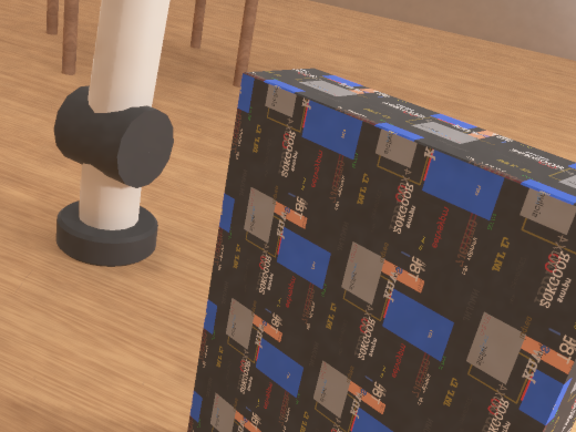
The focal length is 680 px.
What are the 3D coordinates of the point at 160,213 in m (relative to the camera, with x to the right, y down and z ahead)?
(-0.167, -0.004, 0.882)

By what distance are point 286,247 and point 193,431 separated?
17.3 centimetres

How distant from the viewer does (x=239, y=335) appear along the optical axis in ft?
1.34

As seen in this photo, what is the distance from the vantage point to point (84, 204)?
28.90 inches

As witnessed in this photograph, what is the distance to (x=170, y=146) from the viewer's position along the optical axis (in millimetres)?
740

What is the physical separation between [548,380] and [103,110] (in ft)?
1.74

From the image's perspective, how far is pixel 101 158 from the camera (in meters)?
0.69

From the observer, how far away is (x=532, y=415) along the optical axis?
0.954 feet

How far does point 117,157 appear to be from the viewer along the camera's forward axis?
67.4 centimetres

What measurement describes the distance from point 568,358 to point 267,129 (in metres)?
0.18

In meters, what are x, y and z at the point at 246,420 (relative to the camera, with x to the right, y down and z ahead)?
(-0.026, 0.128, 0.421)

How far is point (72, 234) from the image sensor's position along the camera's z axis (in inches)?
28.38

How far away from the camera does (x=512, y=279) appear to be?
28.6 cm

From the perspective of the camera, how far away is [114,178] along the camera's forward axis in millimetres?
704

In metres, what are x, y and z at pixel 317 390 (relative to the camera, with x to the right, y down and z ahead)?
(0.016, 0.096, 0.374)
